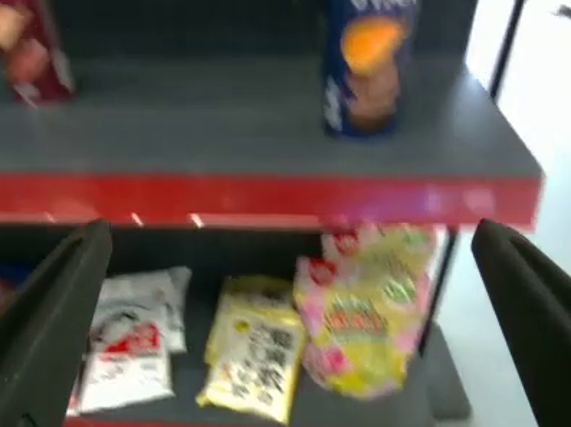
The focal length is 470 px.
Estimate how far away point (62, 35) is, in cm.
61.7
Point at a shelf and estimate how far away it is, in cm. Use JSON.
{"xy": [154, 137], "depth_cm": 43.4}
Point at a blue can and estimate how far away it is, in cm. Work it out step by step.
Location: (370, 65)
Edge pixels: (323, 59), (405, 67)
Apparent span = √((405 - 323)² + (67 - 59)²) = 82 px
Physical span ≈ 6.4 cm
Depth = focal length · physical span / apparent span = 470 · 6.4 / 82 = 36.7 cm
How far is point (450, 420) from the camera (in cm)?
117.8
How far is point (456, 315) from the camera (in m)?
1.42
